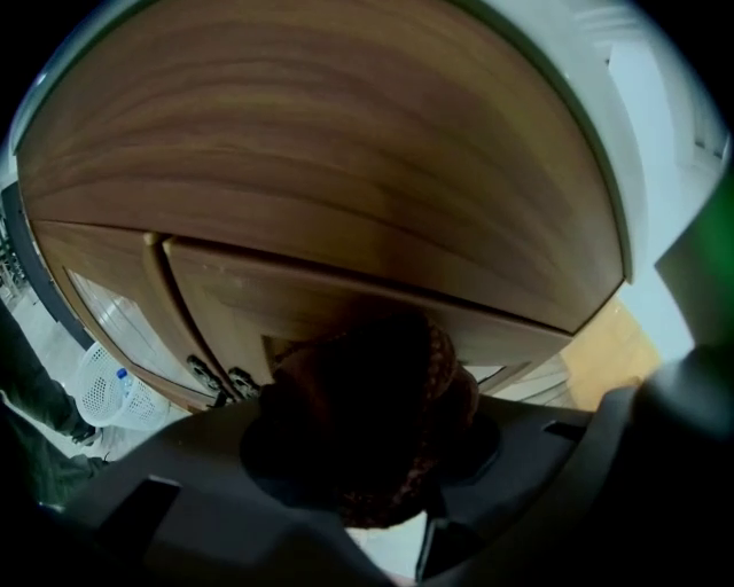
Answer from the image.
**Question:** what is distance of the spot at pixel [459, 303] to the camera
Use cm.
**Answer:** 9.1 centimetres

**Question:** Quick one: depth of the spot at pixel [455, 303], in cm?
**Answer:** 9.0 centimetres

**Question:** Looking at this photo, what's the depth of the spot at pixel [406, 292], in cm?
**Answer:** 8.2 centimetres

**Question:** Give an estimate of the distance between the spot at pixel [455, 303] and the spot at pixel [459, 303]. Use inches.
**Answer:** 0.1 inches

